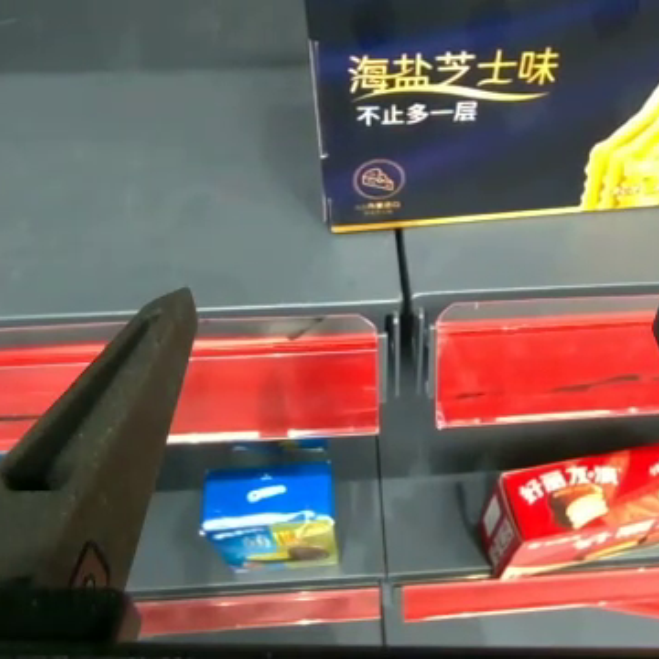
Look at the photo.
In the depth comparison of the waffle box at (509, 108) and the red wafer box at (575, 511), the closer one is the waffle box.
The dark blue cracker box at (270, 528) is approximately 3.7 inches in width.
